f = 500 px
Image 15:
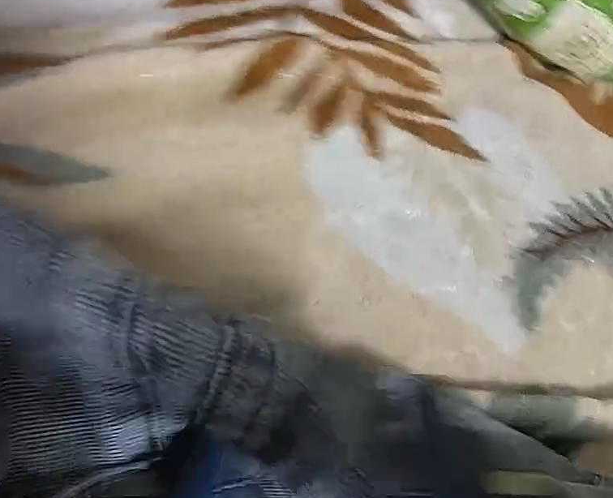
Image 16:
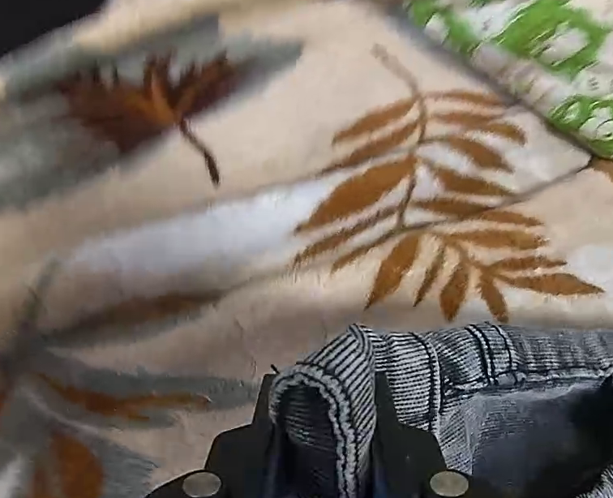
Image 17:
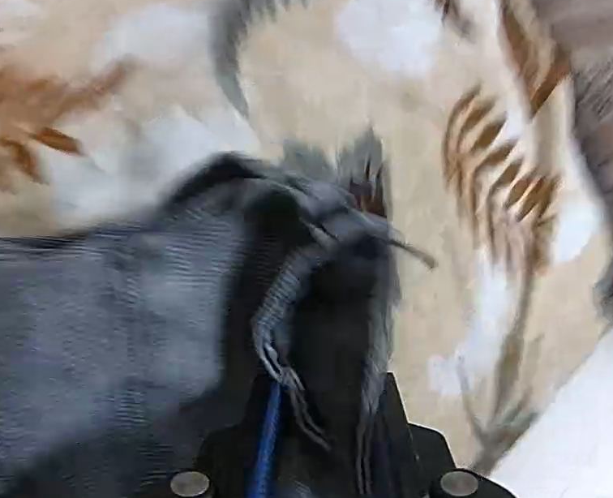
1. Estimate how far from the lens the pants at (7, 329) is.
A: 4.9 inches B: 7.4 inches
A
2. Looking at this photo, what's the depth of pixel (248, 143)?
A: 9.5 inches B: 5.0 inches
A
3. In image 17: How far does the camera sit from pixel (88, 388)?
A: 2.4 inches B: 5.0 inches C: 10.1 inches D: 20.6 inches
B
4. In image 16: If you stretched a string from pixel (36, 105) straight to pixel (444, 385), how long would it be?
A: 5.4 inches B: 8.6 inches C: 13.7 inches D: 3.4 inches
B
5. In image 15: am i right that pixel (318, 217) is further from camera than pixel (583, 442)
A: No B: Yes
A
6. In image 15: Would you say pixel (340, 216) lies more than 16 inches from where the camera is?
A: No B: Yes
A
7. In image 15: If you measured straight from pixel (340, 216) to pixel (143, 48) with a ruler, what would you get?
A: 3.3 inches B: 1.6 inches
A
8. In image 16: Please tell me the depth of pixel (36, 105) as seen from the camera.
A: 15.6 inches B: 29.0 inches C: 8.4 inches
C
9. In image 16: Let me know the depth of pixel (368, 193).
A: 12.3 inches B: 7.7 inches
B
